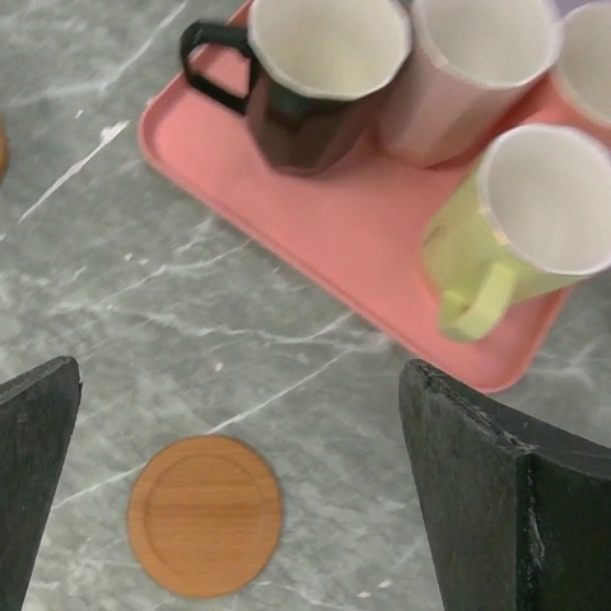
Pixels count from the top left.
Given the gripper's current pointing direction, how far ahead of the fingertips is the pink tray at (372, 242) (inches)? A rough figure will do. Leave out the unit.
8
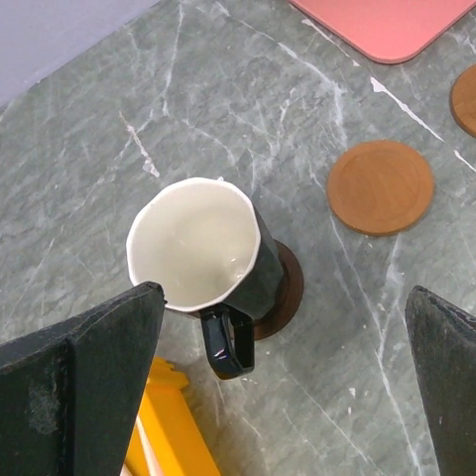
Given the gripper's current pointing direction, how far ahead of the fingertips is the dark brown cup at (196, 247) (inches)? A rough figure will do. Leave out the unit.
4
